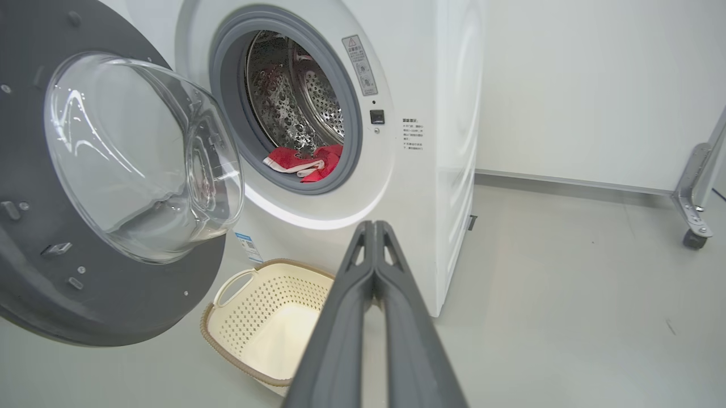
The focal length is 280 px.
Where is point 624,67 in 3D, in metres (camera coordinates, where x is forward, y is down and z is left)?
(0.692, -0.410, -0.679)

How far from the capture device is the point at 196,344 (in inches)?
27.40

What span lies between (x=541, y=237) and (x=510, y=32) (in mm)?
596

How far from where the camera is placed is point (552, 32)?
71.8 cm

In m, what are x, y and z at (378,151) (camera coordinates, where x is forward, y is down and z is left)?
(0.461, -0.123, -0.025)

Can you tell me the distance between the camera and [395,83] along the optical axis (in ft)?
1.211

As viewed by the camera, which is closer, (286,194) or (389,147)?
(389,147)

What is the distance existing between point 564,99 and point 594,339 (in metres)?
0.653

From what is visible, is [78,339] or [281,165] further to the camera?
[281,165]

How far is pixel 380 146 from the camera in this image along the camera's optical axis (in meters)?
0.453

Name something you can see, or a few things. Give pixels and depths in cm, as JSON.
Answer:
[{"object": "tall pale warning sticker", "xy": [359, 64], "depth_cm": 39.3}]

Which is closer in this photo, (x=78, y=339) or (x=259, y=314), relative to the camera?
(x=78, y=339)

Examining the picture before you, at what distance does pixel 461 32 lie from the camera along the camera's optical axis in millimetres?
405

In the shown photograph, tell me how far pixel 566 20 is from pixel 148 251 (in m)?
1.030

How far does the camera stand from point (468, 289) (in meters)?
0.727

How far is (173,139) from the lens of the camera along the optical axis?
0.387 m

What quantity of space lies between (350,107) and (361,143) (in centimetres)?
6.0

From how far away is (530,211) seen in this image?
961mm
